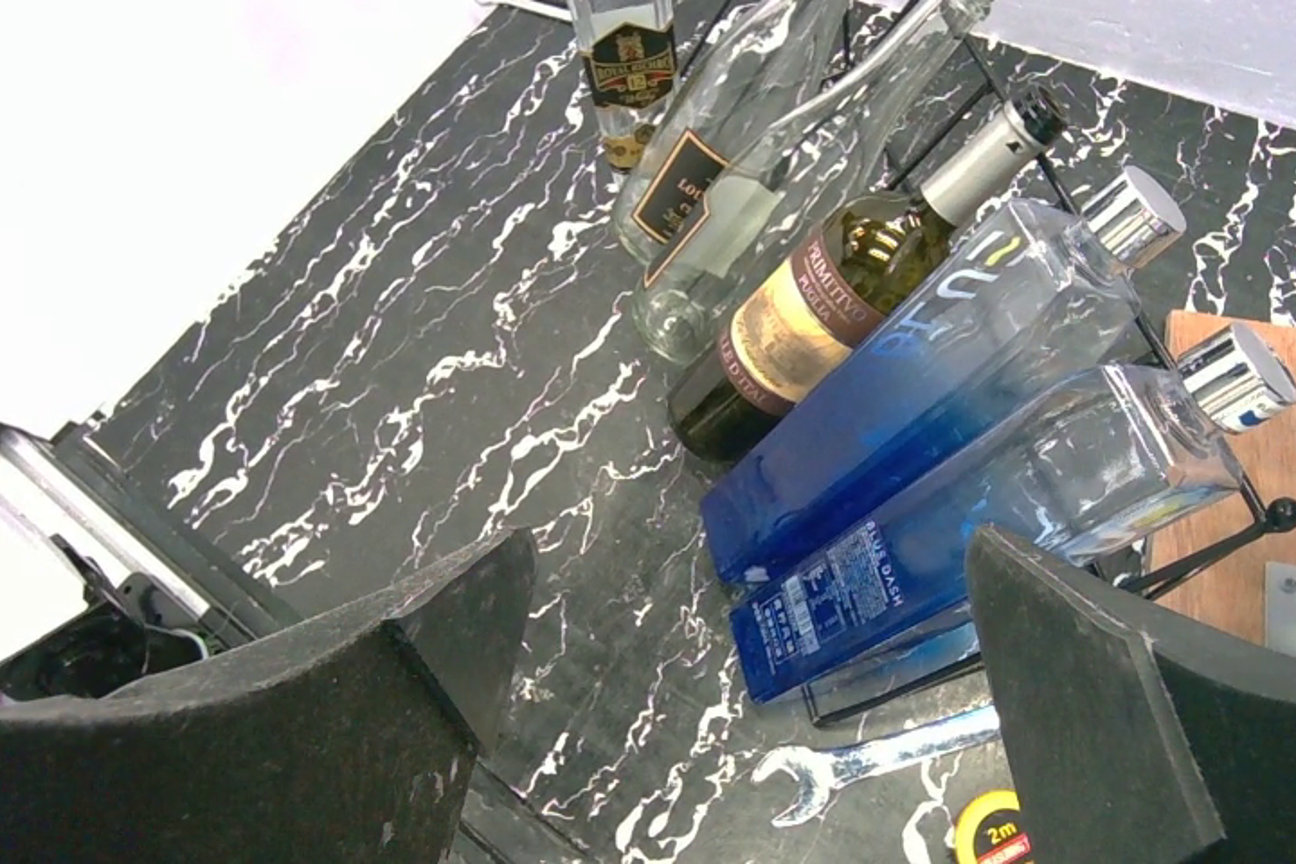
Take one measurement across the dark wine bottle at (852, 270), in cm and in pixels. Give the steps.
True size ≈ 28.8 cm
Opposite edges: (681, 442), (1036, 87)
Size in the image = √((1036 - 681)² + (442 - 87)²) = 502 px
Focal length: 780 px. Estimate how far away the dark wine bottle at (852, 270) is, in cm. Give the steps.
Depth = focal length · true size / size in the image = 780 · 28.8 / 502 = 44.7 cm
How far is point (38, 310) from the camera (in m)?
0.642
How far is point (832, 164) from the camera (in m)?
0.463
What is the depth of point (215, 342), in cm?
66.9
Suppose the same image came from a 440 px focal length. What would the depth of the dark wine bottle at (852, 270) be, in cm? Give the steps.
Depth = focal length · true size / size in the image = 440 · 28.8 / 502 = 25.2 cm
